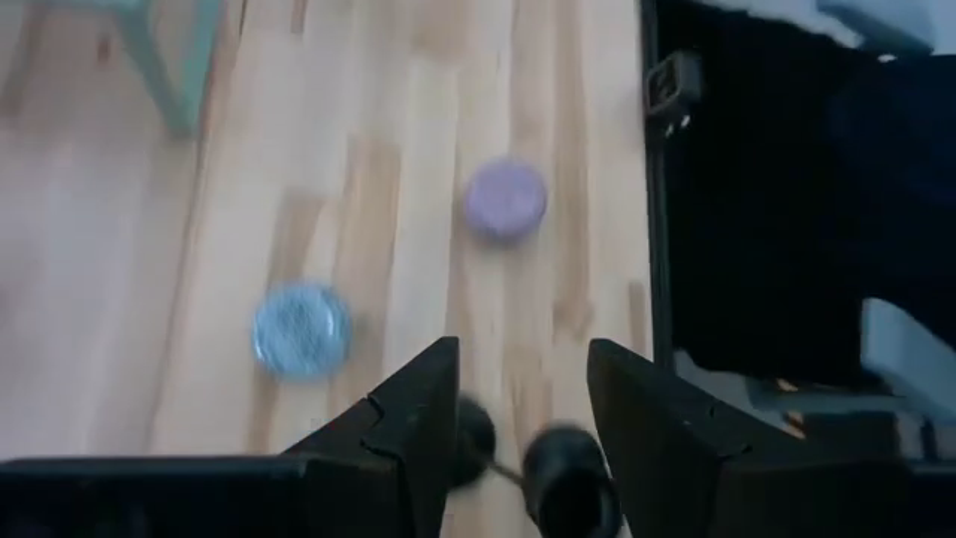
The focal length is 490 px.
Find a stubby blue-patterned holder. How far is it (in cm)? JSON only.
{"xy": [300, 323], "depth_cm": 32.2}
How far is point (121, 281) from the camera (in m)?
0.324
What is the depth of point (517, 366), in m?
0.418
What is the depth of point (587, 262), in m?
0.470
